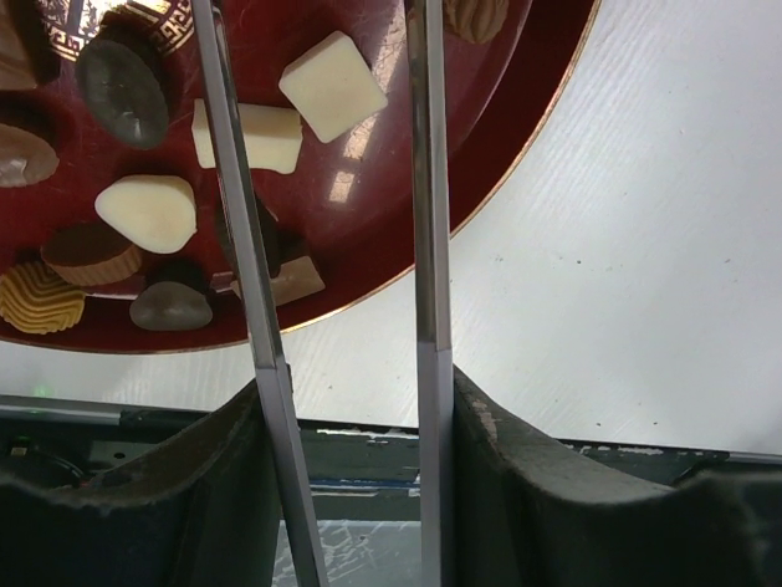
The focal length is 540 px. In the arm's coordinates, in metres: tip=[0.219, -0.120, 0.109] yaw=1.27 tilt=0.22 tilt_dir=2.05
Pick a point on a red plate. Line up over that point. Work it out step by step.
Red plate: pixel (340, 202)
Spot straight below the gripper: (326, 191)
Gap right in the picture: about 0.006 m
Gap up in the picture: about -0.006 m
Picture right, in the arm's axes = (cos(yaw), sin(yaw)) = (cos(1.27), sin(1.27)) = (0.296, 0.955)
Picture up, in the arm's axes = (-sin(yaw), cos(yaw)) = (-0.955, 0.296)
Move = gap right * picture right + gap up * picture up = 0.006 * (0.296, 0.955) + (-0.006) * (-0.955, 0.296) = (0.008, 0.004) m
Target = tip + move = (0.219, -0.120) + (0.008, 0.004) = (0.227, -0.116) m
Distance to move = sqrt(0.008^2 + 0.004^2) = 0.009 m
Lined up already (within 0.02 m)? 0.009 < 0.02, so yes
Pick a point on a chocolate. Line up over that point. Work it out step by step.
Chocolate: pixel (121, 75)
Spot straight below the gripper: (326, 191)
Gap right in the picture: about -0.060 m
Gap up in the picture: about 0.057 m
Picture right, in the arm's axes = (cos(yaw), sin(yaw)) = (cos(1.27), sin(1.27)) = (0.296, 0.955)
Picture up, in the arm's axes = (-sin(yaw), cos(yaw)) = (-0.955, 0.296)
Move = gap right * picture right + gap up * picture up = -0.060 * (0.296, 0.955) + 0.057 * (-0.955, 0.296) = (-0.072, -0.040) m
Target = tip + move = (0.219, -0.120) + (-0.072, -0.040) = (0.147, -0.160) m
Distance to move = sqrt((-0.072)^2 + (-0.040)^2) = 0.082 m
Lined up already (within 0.02 m)? 0.082 >= 0.02, so no
